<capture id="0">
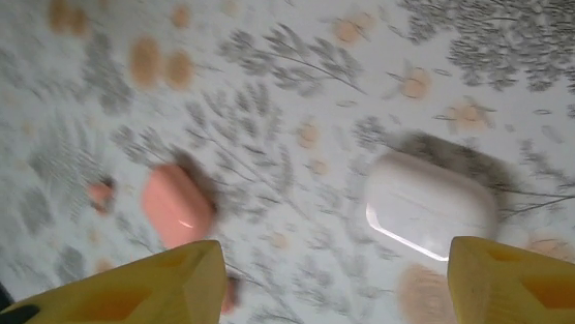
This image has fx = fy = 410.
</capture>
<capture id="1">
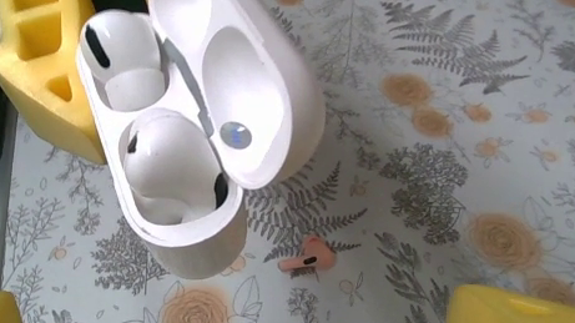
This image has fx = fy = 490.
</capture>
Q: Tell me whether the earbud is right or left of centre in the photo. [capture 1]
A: left
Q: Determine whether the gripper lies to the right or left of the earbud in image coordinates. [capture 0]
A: right
